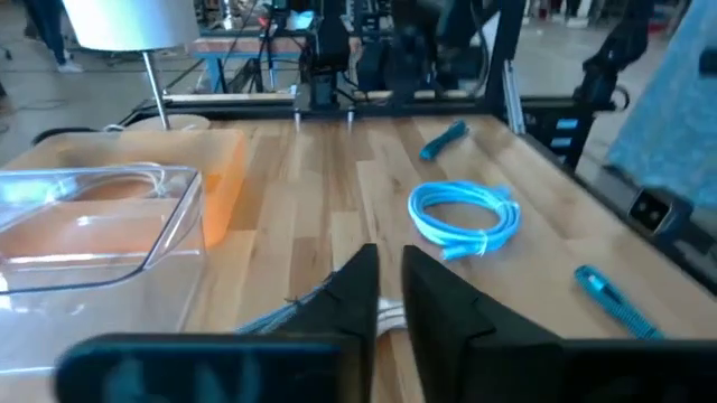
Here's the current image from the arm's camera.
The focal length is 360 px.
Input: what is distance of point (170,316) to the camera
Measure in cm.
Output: Maybe 30.8 cm.
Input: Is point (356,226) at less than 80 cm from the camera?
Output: Yes
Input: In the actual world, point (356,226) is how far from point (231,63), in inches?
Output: About 71.4 in, straight-line.
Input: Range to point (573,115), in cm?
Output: That's 84.3 cm.
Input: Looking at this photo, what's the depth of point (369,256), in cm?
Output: Maybe 9.5 cm.
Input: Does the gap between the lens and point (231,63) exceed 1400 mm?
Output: Yes
